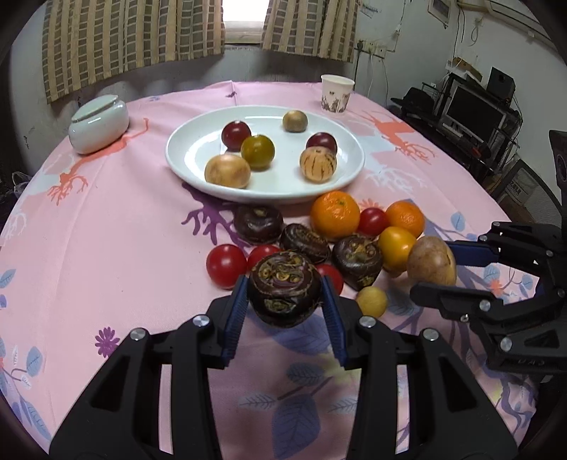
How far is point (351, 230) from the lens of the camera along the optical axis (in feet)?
0.602

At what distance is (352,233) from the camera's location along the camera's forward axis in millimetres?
184

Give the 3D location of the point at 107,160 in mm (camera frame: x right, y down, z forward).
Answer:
(-281, -103, 253)

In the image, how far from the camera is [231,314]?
0.284 feet

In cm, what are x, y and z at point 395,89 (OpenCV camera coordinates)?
(74.0, -89.2, 109.5)

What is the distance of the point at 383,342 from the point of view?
6.4cm

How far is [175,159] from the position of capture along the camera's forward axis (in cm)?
22.2

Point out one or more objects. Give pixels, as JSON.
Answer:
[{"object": "dark purple-brown water chestnut", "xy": [284, 288]}]

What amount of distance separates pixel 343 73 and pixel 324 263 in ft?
4.018

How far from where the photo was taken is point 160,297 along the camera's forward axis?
0.142m

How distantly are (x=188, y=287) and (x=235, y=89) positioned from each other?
0.508 m

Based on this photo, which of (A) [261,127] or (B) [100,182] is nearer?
(B) [100,182]

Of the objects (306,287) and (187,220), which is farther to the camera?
(187,220)

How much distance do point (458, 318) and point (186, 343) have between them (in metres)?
0.130

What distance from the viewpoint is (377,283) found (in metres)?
0.172

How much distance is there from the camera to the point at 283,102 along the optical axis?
432mm

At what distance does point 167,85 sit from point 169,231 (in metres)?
0.966

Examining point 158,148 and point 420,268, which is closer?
point 420,268
